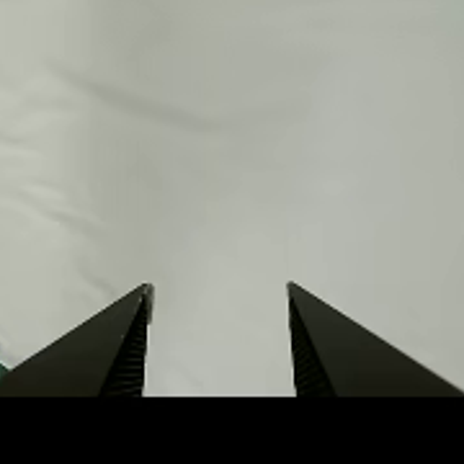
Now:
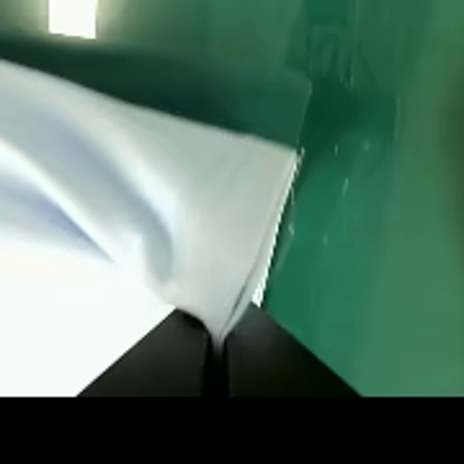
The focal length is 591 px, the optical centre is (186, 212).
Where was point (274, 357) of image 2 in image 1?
on the gripper
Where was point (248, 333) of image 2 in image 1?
on the gripper
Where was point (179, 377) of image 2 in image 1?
on the gripper
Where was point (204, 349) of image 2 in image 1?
on the gripper
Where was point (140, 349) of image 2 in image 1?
on the gripper
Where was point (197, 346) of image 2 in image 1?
on the gripper
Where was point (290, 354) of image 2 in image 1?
on the gripper
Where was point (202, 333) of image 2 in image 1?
on the gripper
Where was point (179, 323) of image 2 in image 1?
on the gripper
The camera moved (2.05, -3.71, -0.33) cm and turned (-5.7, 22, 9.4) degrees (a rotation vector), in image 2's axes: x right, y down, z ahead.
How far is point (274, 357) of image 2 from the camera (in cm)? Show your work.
Match in image 1: it moves with the camera, so can't triangulate
Depth by eye ≈ 12.1 cm
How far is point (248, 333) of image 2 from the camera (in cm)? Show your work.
Match in image 1: it moves with the camera, so can't triangulate
Depth by eye ≈ 13.3 cm
